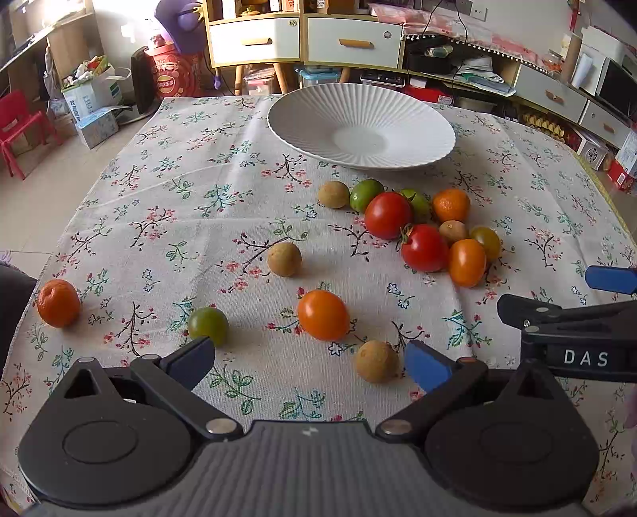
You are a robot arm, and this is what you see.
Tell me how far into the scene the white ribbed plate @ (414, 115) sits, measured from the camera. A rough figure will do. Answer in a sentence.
Seen from the camera, the white ribbed plate @ (414, 115) lies at a depth of 32 cm.
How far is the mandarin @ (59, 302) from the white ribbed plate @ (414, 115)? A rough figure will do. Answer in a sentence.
Between the mandarin @ (59, 302) and the white ribbed plate @ (414, 115), the distance is 43 cm.
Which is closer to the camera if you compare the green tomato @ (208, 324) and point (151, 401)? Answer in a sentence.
Of the green tomato @ (208, 324) and point (151, 401), the camera is closer to point (151, 401).
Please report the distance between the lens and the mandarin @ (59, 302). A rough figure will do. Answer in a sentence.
The mandarin @ (59, 302) appears at a camera distance of 18 cm.
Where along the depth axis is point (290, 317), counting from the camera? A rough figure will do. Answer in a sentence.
Point (290, 317) lies at roughly 21 cm from the camera.
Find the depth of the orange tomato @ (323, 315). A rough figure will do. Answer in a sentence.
From the viewpoint of this photo, the orange tomato @ (323, 315) is 18 cm away.
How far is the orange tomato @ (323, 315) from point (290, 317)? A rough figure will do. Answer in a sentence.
Going straight from the orange tomato @ (323, 315) to point (290, 317) covers 3 cm.
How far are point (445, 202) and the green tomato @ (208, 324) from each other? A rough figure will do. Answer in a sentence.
Measured in 3D, the distance from point (445, 202) to the green tomato @ (208, 324) is 22 cm.
